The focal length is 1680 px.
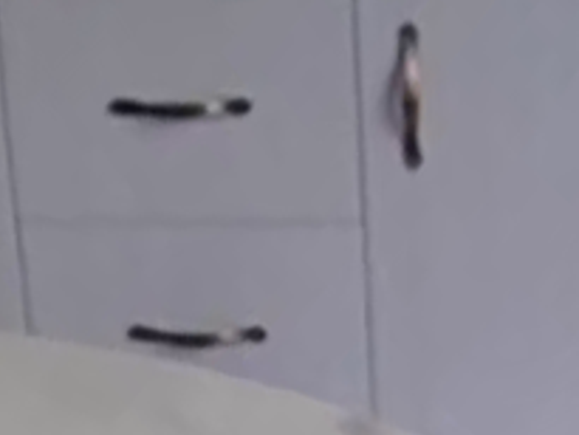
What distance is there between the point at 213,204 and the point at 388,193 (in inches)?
7.12

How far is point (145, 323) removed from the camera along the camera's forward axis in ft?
5.782

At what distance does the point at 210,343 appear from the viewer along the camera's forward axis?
177.8 centimetres

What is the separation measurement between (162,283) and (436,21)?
0.395 m

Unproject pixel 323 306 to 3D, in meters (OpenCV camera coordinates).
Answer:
(0.035, 0.092, 1.741)

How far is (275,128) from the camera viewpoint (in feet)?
5.505

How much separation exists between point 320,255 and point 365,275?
5.0cm

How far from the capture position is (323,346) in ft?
5.786

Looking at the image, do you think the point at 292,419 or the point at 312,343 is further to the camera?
the point at 312,343

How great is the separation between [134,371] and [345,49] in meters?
0.863

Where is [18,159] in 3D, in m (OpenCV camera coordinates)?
(-0.279, -0.059, 1.722)

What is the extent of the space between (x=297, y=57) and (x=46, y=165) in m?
0.285

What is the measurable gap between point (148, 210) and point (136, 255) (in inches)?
1.99

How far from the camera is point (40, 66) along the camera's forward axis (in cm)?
168.2

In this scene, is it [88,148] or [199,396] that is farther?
[88,148]

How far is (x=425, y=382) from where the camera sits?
5.780 feet

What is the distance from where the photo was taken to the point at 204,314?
5.827ft

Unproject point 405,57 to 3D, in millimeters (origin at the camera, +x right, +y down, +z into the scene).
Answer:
(115, -158, 1660)

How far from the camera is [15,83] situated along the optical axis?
1.694 meters

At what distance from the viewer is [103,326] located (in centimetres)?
177.4
